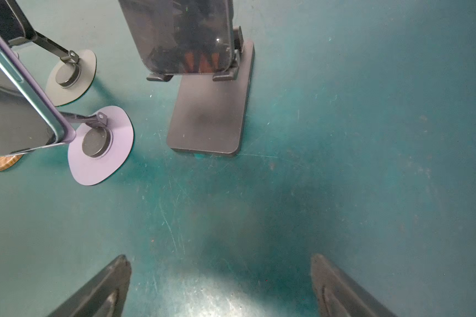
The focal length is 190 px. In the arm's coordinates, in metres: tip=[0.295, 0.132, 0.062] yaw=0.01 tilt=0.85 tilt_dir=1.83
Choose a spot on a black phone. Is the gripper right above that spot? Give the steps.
Black phone: at (181, 31)
Going straight down, the gripper lands at: (235, 254)
Offset right in the image ≈ -0.019 m
Offset up in the image ≈ 0.135 m
Image right, in the arm's axes = (cos(yaw), sin(yaw)) = (cos(0.01), sin(0.01)) = (1.000, 0.010)
Image up, in the arm's axes = (-sin(yaw), cos(yaw)) = (-0.010, 1.000)
Move = offset right · image right + offset up · image up = -0.019 · (1.000, 0.010) + 0.135 · (-0.010, 1.000) = (-0.020, 0.135) m
Goal = tip + move = (0.295, 0.132) + (-0.020, 0.135) = (0.275, 0.267) m
Length of the move = √((-0.020)² + 0.135²) = 0.136 m
Lined up (within 0.02 m)? 0.136 ≥ 0.02, so no
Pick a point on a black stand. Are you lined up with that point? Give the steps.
Black stand: at (210, 104)
Going straight down, the gripper lands at: (235, 254)
Offset right in the image ≈ -0.018 m
Offset up in the image ≈ 0.122 m
Image right, in the arm's axes = (cos(yaw), sin(yaw)) = (cos(0.01), sin(0.01)) = (1.000, 0.010)
Image up, in the arm's axes = (-sin(yaw), cos(yaw)) = (-0.010, 1.000)
Move = offset right · image right + offset up · image up = -0.018 · (1.000, 0.010) + 0.122 · (-0.010, 1.000) = (-0.019, 0.122) m
Goal = tip + move = (0.295, 0.132) + (-0.019, 0.122) = (0.276, 0.254) m
Length of the move = √((-0.019)² + 0.122²) = 0.123 m
Lined up (within 0.02 m)? 0.123 ≥ 0.02, so no
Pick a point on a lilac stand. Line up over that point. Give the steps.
Lilac stand: at (91, 171)
Going straight down, the gripper lands at: (235, 254)
Offset right in the image ≈ -0.152 m
Offset up in the image ≈ 0.074 m
Image right, in the arm's axes = (cos(yaw), sin(yaw)) = (cos(0.01), sin(0.01)) = (1.000, 0.010)
Image up, in the arm's axes = (-sin(yaw), cos(yaw)) = (-0.010, 1.000)
Move = offset right · image right + offset up · image up = -0.152 · (1.000, 0.010) + 0.074 · (-0.010, 1.000) = (-0.153, 0.072) m
Goal = tip + move = (0.295, 0.132) + (-0.153, 0.072) = (0.142, 0.204) m
Length of the move = √((-0.153)² + 0.072²) = 0.169 m
Lined up already (within 0.02 m)? 0.169 ≥ 0.02, so no
